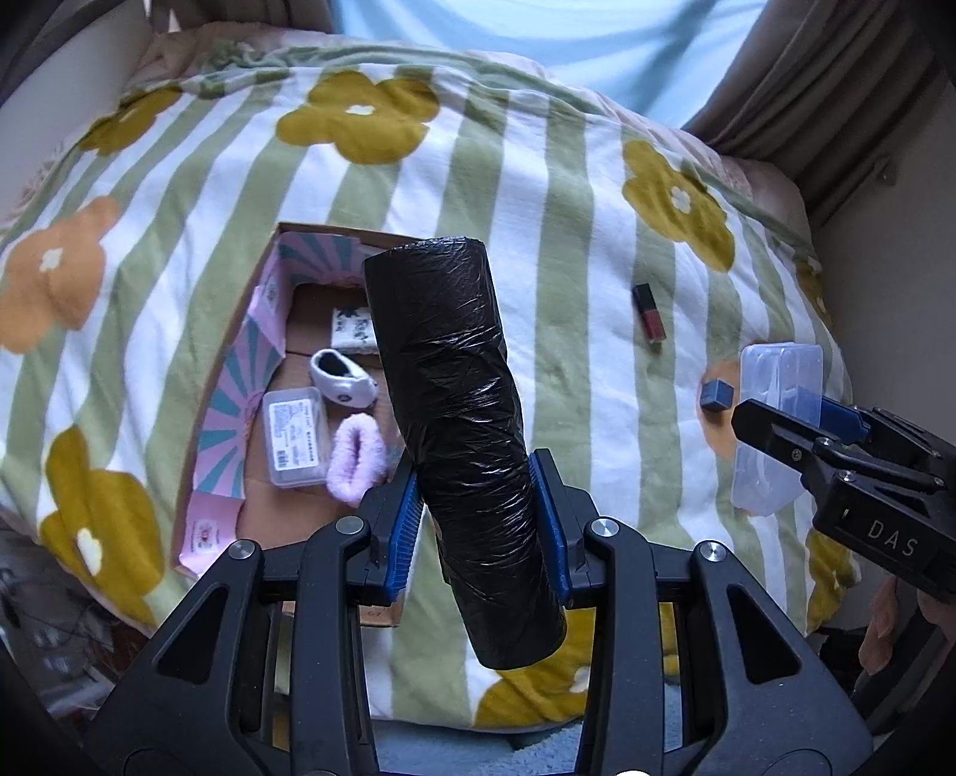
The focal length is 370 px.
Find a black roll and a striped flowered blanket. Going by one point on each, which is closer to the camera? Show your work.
Black roll: at (436, 319), depth ≈ 10.2 cm
Striped flowered blanket: at (327, 119), depth ≈ 43.5 cm
Depths: 10.2 < 43.5
Closer: black roll
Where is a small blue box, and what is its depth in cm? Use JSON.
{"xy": [715, 394], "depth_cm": 43.7}
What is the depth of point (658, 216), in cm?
51.3
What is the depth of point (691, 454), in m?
0.42
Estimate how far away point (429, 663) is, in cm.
25.6
